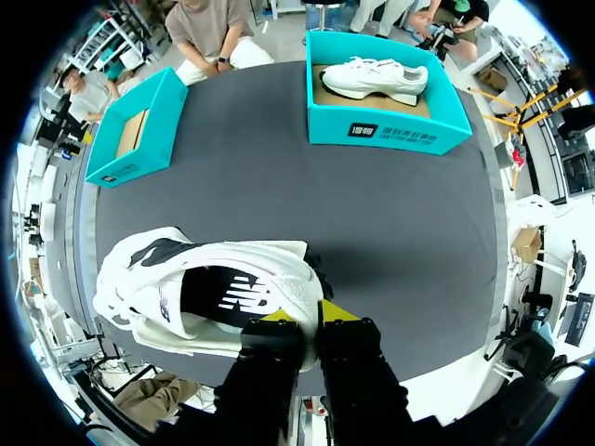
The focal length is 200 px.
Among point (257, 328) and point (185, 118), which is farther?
point (185, 118)

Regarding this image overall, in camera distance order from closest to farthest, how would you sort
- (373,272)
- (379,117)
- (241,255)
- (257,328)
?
1. (257,328)
2. (241,255)
3. (379,117)
4. (373,272)

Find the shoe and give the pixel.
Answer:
(205,293)

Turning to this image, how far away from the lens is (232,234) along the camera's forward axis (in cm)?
41.6

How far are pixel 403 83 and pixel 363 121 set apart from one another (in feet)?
0.69

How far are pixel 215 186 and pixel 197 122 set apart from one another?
0.737ft

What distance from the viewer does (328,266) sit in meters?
0.41

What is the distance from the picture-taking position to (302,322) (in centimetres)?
9.1

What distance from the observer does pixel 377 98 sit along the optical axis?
0.43 metres

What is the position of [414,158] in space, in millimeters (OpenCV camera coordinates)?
(260, -179, 427)

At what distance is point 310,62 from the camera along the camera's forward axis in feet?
0.96

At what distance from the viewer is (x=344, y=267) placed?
41.5cm

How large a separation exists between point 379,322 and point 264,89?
2.232 ft

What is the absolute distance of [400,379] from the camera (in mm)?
400

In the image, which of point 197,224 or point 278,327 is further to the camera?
point 197,224

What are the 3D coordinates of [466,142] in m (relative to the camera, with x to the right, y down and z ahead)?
(0.491, -0.275, 0.433)

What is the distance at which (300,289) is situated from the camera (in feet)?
0.34

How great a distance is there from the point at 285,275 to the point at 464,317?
0.61 meters
